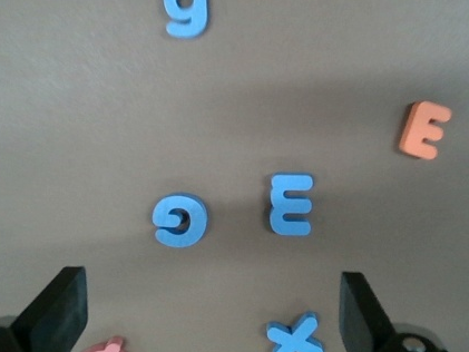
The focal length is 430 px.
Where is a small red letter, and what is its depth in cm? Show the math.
Location: (419, 129)
Opposite edges: (415, 156), (434, 104)
Size in the image = sqrt((434 - 415)^2 + (156 - 104)^2) = 55 px
True size ≈ 3.2 cm
Distance = focal length * true size / size in the image = 430 * 3.2 / 55 = 25.0 cm
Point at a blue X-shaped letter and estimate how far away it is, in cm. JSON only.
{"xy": [293, 340], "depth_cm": 26.4}
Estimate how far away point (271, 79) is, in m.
0.254
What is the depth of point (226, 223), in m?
0.262
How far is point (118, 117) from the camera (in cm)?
25.4
